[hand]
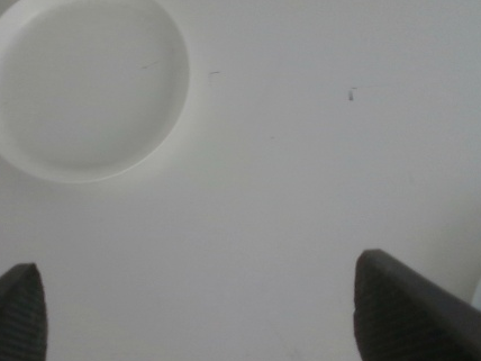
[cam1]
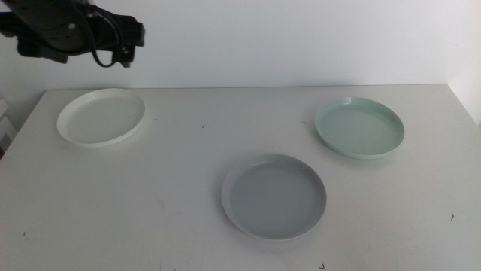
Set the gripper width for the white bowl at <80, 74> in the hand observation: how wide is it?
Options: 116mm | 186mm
186mm
